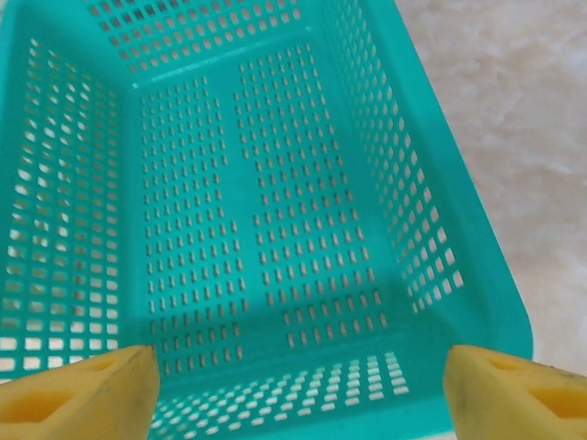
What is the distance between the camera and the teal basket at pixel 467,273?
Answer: About 158 mm from the camera.
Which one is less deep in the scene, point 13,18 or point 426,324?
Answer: The nearer one is point 426,324.
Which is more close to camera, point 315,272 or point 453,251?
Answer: That's point 453,251.
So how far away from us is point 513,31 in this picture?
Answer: I'd say 308 mm.
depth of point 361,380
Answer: I'd say 189 mm.
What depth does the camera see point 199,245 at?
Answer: Roughly 298 mm from the viewpoint.
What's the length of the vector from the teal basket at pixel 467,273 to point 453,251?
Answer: It's about 13 mm.
